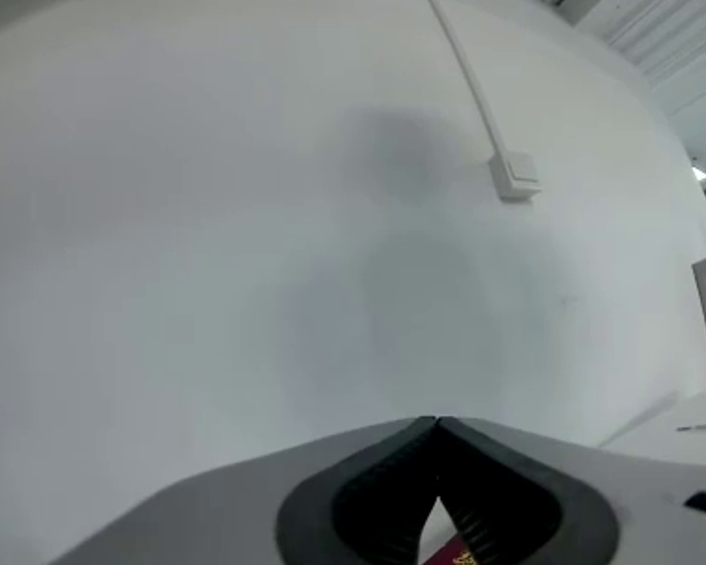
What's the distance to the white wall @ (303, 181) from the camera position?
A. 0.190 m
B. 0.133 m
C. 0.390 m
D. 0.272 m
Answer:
C
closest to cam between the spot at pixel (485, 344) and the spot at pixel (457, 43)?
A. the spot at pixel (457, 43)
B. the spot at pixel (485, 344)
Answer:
B
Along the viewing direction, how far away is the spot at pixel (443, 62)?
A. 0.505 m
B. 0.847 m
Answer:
A
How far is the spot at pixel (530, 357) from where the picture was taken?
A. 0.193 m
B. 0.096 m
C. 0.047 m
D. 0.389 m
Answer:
D
